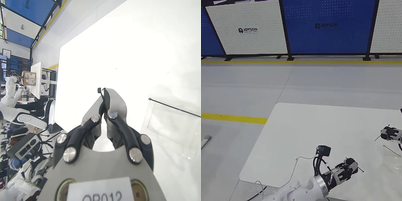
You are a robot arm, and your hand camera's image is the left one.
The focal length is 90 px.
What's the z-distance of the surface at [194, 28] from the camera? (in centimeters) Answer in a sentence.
The surface at [194, 28] is at a depth of 15.6 centimeters.
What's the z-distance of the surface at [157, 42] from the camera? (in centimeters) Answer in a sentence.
The surface at [157, 42] is at a depth of 20.4 centimeters.
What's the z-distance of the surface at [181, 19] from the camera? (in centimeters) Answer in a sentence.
The surface at [181, 19] is at a depth of 16.8 centimeters.
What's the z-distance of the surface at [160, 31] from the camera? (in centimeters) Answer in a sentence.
The surface at [160, 31] is at a depth of 19.8 centimeters.
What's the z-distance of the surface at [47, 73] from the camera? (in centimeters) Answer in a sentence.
The surface at [47, 73] is at a depth of 276.7 centimeters.
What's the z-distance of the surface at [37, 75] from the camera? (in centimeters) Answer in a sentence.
The surface at [37, 75] is at a depth of 149.8 centimeters.
